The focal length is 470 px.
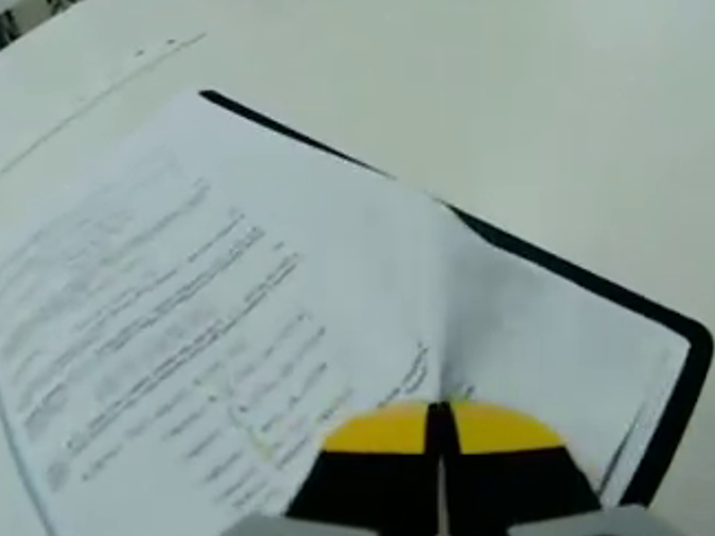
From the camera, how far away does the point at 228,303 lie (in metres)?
0.165

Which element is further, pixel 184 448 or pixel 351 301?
pixel 351 301

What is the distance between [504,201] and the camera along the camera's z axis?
0.184 metres

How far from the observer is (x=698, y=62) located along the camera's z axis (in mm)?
230

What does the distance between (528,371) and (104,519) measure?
0.142 m

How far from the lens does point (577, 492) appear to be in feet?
0.215

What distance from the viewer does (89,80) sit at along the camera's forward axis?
36.8 cm

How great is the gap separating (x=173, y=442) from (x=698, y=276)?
19.2cm

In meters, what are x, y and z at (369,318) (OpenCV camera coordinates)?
(0.004, 0.016, 0.150)

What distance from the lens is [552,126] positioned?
0.209 meters

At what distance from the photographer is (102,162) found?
0.812 feet

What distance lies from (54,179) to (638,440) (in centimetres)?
33.8

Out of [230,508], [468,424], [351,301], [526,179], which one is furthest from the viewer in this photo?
[526,179]

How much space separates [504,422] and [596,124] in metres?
0.178

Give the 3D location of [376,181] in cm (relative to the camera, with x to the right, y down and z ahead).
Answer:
(0.8, -3.6, 19.1)

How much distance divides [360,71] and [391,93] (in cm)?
3.8

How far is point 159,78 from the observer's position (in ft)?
1.080

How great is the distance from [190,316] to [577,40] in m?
0.290

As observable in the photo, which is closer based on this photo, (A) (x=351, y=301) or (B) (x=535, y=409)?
(B) (x=535, y=409)

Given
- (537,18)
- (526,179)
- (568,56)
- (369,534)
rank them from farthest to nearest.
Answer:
(537,18) > (568,56) > (526,179) > (369,534)

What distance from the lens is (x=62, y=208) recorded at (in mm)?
225

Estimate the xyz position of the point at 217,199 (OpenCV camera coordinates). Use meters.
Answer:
(-0.064, -0.029, 0.203)

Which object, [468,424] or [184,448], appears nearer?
[468,424]
